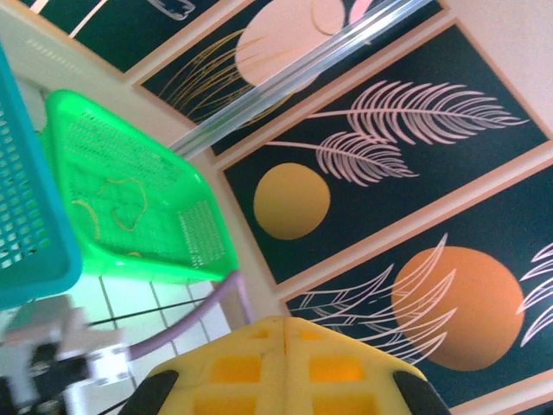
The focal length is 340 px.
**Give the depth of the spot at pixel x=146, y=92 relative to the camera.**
~67.0 cm

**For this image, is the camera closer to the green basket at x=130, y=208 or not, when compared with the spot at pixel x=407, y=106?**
yes

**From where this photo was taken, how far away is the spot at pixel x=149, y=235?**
~61.8 cm

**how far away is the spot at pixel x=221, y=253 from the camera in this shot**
~67.7 cm

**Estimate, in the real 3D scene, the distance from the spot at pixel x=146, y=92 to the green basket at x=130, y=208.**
~23.9 cm

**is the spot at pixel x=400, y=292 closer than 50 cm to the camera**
no

